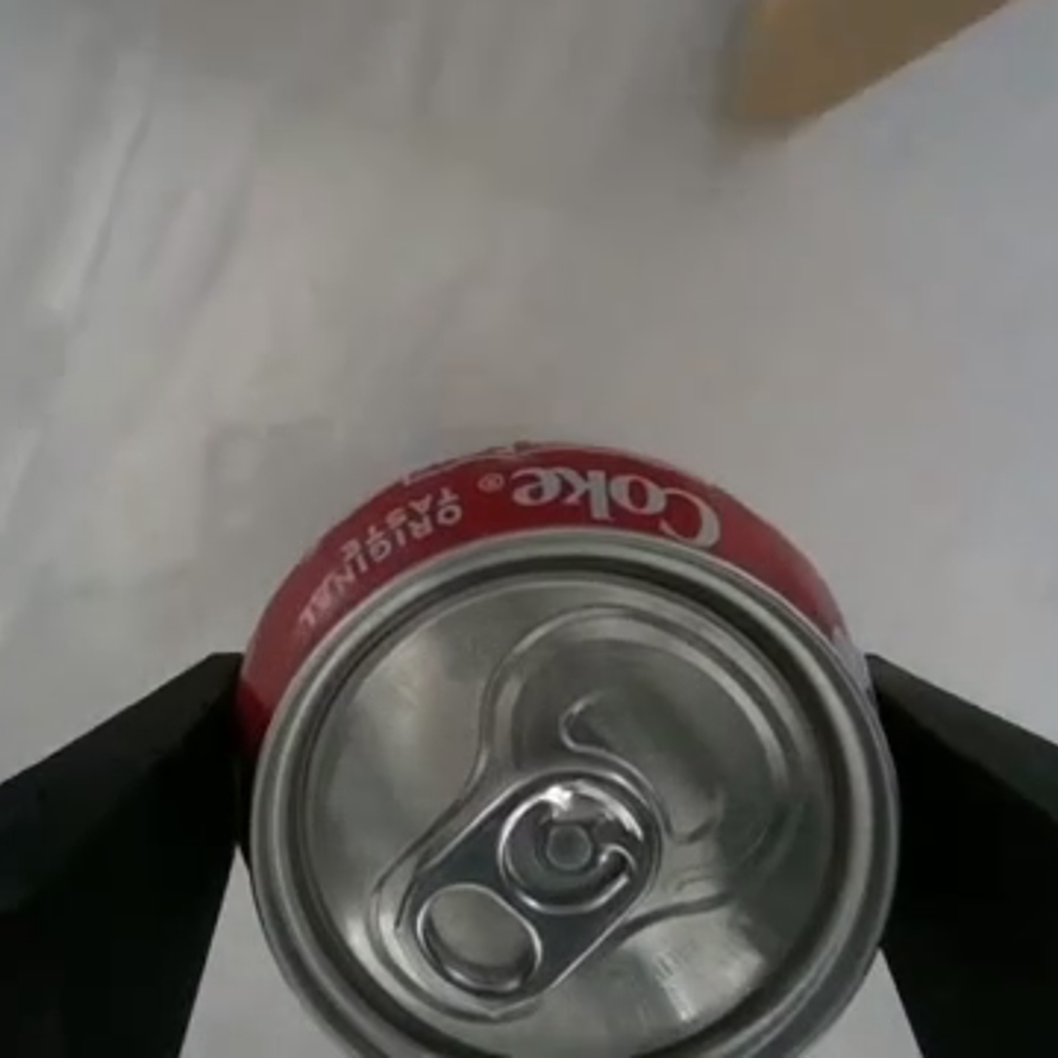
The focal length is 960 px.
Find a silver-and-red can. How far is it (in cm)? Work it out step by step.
Location: (574, 812)
Endpoints: (254, 749), (883, 749)
Span in pixels = 883 - 254 = 629 px
Physical span: about 5.5 cm
Distance from the camera = focal length * physical span / span in pixels = 960 * 5.5 / 629 = 8.4 cm
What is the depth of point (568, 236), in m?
0.215
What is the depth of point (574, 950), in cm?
8.6
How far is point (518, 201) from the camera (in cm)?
21.3
